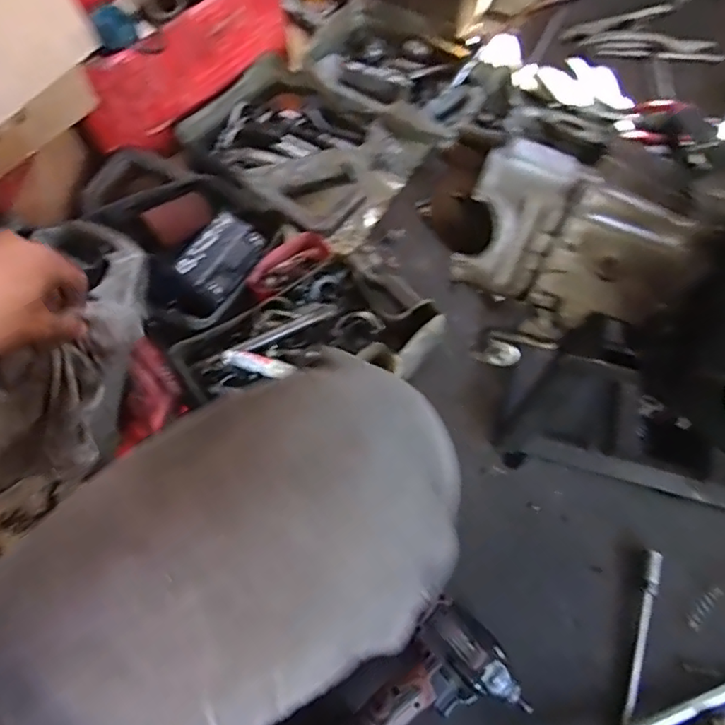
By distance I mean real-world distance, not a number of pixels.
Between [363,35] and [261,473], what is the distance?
1.015m

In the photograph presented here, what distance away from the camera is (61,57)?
0.540 metres

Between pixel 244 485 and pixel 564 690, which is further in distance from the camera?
pixel 564 690

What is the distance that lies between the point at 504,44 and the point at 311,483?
1.029 m

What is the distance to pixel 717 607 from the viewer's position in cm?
65.9

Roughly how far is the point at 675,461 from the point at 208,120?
0.844 meters

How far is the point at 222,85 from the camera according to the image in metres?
0.897

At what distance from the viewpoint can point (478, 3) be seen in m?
0.985

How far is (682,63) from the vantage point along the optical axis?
1.005 meters

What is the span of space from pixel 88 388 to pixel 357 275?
0.374 m

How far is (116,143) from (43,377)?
0.535 m

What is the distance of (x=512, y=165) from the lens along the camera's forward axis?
35.2 cm

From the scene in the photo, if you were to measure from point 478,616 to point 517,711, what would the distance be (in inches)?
4.05

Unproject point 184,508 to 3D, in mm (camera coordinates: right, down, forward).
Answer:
(-79, 65, 248)

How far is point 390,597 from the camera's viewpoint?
0.859 feet

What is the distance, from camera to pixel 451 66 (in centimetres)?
94.6

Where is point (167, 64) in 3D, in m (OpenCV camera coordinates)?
(-0.273, -0.418, 0.779)

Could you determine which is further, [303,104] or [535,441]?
[303,104]

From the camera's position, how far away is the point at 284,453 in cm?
24.2

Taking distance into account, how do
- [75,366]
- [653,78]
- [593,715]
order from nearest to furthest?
[75,366], [593,715], [653,78]

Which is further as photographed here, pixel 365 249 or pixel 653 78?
pixel 653 78

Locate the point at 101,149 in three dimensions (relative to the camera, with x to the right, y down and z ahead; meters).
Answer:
(-0.401, -0.327, 0.852)

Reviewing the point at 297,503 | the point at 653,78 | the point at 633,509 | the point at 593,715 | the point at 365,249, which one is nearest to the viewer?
the point at 297,503
